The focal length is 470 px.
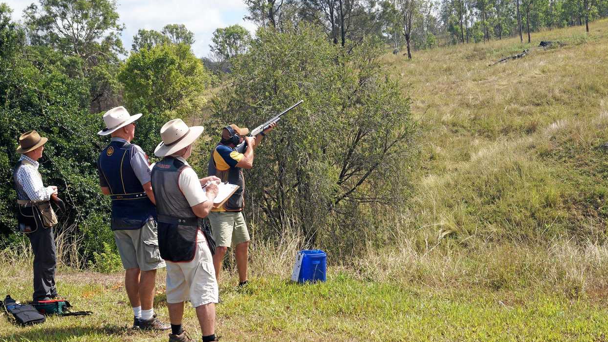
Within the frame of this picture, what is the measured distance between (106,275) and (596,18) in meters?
63.8

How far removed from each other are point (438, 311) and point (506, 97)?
707 inches

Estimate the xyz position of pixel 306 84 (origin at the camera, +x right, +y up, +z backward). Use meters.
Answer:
(0.05, 1.65, -8.86)

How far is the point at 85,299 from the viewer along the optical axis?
5.24 meters

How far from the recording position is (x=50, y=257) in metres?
4.89

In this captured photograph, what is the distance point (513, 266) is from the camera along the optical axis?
19.2 ft

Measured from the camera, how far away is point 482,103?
819 inches

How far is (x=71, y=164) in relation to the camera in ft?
38.0

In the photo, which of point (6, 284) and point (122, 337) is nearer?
point (122, 337)

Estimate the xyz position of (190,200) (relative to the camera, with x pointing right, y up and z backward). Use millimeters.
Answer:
(-822, -215, -3390)

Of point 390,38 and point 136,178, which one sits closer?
point 136,178

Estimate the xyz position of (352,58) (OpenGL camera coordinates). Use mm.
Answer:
(1121, 2626, -10904)

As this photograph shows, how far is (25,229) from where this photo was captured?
4646mm

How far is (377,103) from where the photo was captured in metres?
10.3

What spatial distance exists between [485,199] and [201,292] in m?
10.8

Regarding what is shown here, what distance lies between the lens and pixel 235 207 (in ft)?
16.9

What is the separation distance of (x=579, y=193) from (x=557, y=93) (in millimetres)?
8870

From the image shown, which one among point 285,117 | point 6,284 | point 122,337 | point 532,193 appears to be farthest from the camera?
point 532,193

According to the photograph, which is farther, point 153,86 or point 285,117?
point 153,86

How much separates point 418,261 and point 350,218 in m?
3.72

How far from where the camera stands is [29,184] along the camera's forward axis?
4643 mm

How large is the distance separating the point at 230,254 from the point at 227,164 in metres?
2.39

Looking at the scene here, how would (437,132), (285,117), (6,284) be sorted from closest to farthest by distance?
(6,284)
(285,117)
(437,132)
